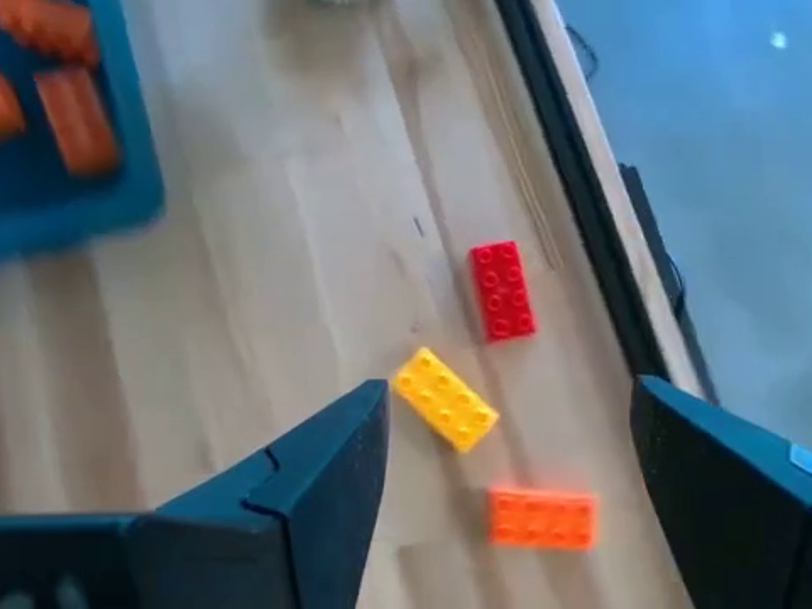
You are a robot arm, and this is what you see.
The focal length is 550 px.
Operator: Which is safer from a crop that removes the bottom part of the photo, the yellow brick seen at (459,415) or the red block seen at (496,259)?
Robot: the red block
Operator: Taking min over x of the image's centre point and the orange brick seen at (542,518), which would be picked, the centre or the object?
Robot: the centre
